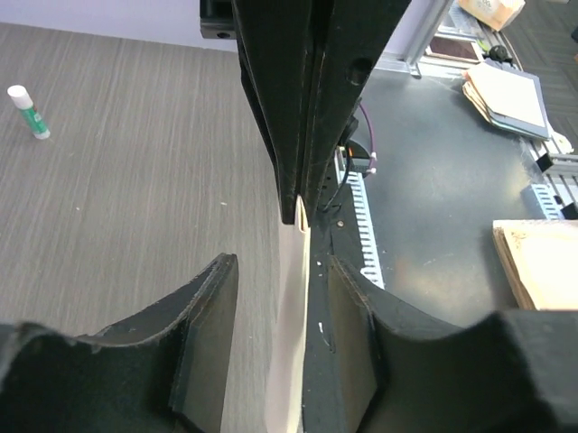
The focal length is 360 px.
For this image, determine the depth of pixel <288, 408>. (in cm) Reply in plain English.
18 cm or so.
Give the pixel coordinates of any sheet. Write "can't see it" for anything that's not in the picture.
<293, 352>
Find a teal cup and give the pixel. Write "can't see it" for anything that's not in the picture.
can't see it
